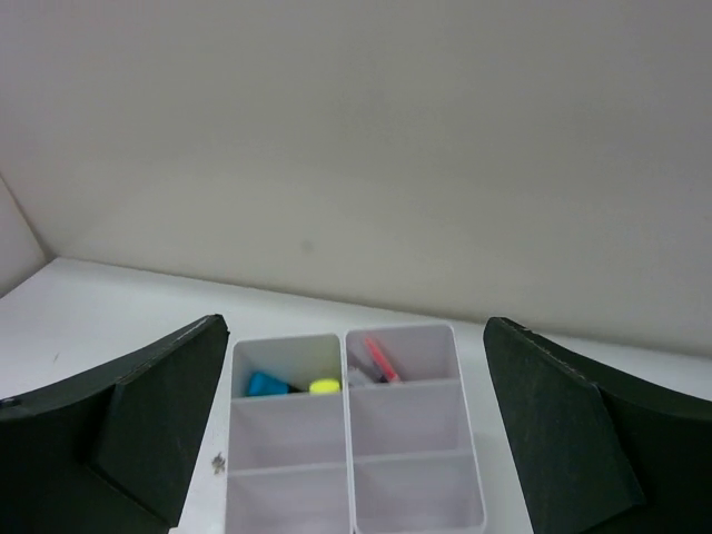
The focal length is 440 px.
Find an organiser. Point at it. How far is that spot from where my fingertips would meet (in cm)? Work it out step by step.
Where the fingertips would meet: at (352, 326), depth ≈ 14.9 cm
Organiser: at (297, 486), depth ≈ 34.3 cm
Ahead = object depth - fingertip depth = 34.3 - 14.9 = 19.4 cm
Right of the fingertips ≈ -4.3 cm
Down from the fingertips ≈ 15.4 cm
Straight-line distance = sqrt(ahead^2 + right^2 + down^2) = sqrt(19.4^2 + (-4.3)^2 + 15.4^2) = 25.1 cm
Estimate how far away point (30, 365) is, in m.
0.562
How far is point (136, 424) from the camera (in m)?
0.092
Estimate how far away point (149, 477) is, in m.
0.097
